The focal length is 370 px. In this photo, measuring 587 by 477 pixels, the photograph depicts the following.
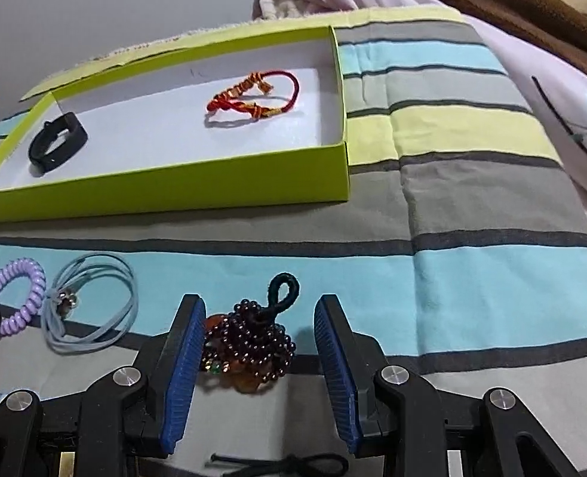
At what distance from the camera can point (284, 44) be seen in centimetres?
25.3

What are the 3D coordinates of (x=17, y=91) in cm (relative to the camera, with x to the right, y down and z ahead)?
(-100.2, -53.1, 98.4)

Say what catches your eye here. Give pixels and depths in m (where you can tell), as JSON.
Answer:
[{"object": "lime-green box", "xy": [165, 190], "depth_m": 0.174}, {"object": "black band", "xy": [58, 142]}, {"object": "purple coil hair tie", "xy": [18, 297]}, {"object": "dark bead bracelet", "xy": [254, 345]}, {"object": "red cord bracelet", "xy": [254, 98]}]

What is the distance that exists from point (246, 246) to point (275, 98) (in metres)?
0.12

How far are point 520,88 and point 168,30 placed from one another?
3.924ft

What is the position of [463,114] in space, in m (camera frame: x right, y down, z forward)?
(0.103, -0.072, 0.195)

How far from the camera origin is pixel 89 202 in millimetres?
185

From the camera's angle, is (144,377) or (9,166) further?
(9,166)

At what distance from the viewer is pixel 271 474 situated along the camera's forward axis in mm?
107

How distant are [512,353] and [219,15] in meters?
1.36

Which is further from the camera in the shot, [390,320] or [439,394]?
[390,320]

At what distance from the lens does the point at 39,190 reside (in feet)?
0.59

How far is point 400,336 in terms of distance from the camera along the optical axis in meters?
0.13

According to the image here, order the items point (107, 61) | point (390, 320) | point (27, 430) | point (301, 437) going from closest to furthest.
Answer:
point (27, 430) → point (301, 437) → point (390, 320) → point (107, 61)

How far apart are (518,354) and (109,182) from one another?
0.20m

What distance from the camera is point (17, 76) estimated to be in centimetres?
94.7

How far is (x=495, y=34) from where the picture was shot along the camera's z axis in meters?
0.32

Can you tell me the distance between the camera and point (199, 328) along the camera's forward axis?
109mm
